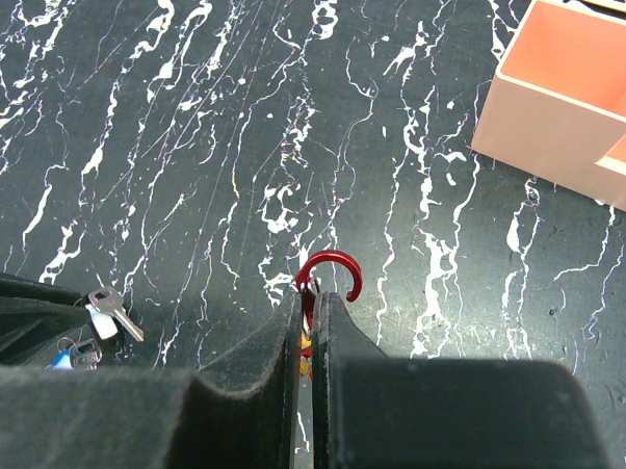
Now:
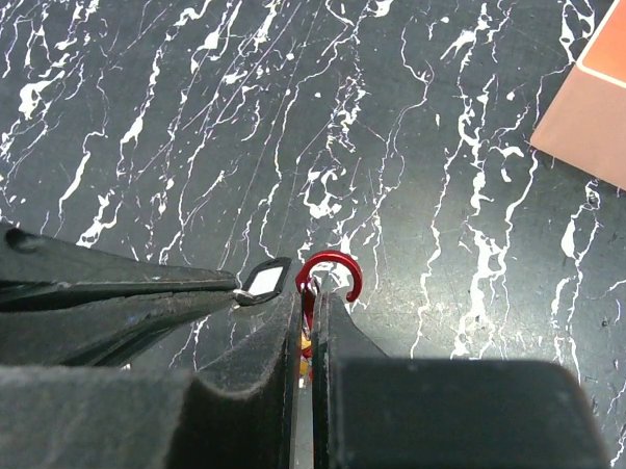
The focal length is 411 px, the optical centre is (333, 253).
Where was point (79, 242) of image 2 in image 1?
[44, 274]
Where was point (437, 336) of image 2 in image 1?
[396, 337]
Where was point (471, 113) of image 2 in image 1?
[415, 124]
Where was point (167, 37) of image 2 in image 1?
[123, 70]
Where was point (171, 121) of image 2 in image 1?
[130, 149]
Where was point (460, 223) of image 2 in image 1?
[411, 227]
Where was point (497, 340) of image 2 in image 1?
[453, 336]
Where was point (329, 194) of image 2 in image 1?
[285, 209]
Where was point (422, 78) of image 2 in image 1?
[367, 94]
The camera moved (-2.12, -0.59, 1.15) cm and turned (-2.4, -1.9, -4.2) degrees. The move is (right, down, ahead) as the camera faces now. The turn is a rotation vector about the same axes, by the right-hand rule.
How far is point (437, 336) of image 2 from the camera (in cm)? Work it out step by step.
Same point in image 1: (396, 337)
Lens distortion: small
With the camera's turn undone = (396, 337) rotated by (2.4, 1.9, 4.2) degrees = (404, 324)
Parallax in x = 404 - 437 = -33 px
Pixels from centre = 404 - 333 = 71 px
Depth = (focal length × move right - pixels from centre × move ahead) / parallax = (411 × (-2.12) - 71 × 1.15) / (-33) = (-871.32 - 81.65) / (-33) = -952.97 / (-33) = 28.9 cm
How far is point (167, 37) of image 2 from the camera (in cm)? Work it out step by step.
Same point in image 1: (123, 70)
Lens distortion: small
With the camera's turn undone = (123, 70) rotated by (2.4, 1.9, 4.2) degrees = (150, 37)
Parallax in x = 150 - 167 = -17 px
Pixels from centre = 150 - 333 = -183 px
Depth = (focal length × move right - pixels from centre × move ahead) / parallax = (411 × (-2.12) - (-183) × 1.15) / (-17) = (-871.32 - (-210.45)) / (-17) = -660.87 / (-17) = 38.9 cm
